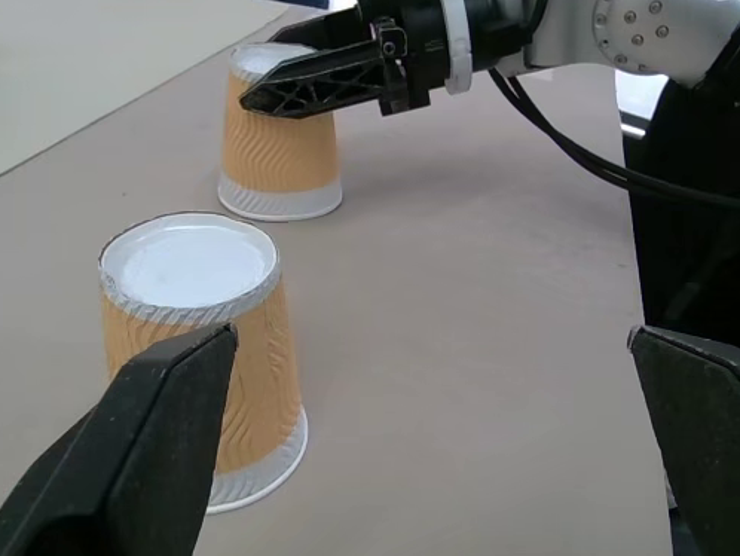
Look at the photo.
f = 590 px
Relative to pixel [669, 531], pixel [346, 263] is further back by 12.0 cm.
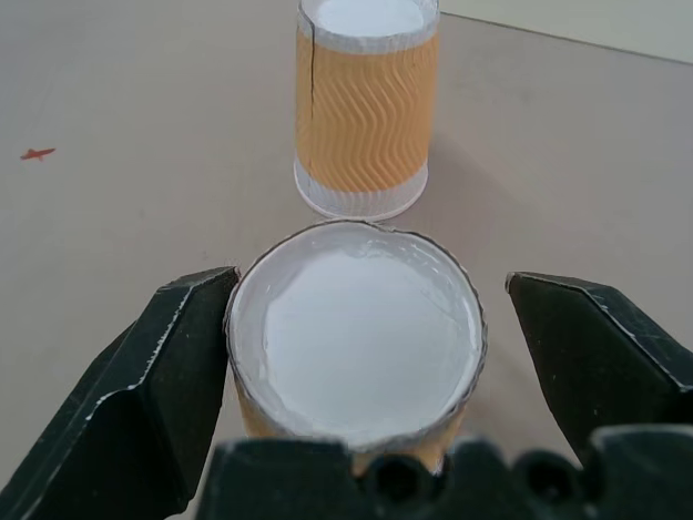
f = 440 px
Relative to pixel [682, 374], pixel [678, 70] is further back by 24.4 cm.
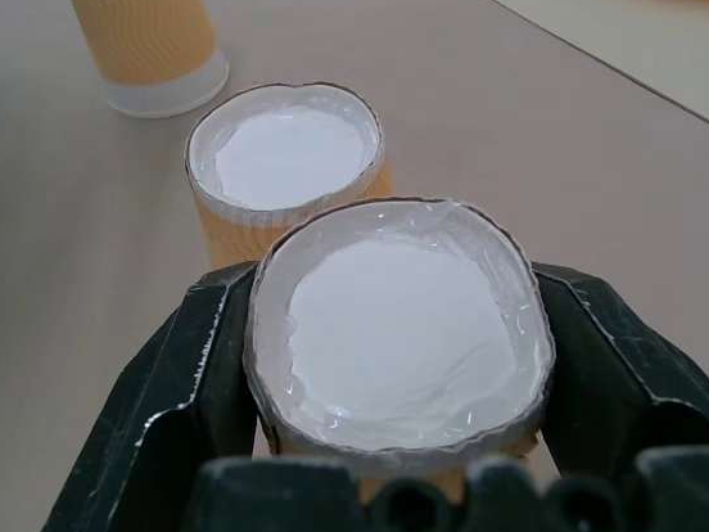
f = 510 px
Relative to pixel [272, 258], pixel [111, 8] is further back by 14.9 cm.
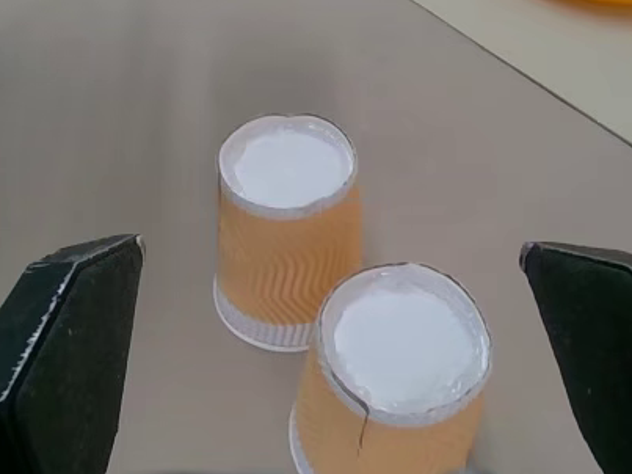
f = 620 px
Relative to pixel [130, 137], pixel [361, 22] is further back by 8.6 cm.
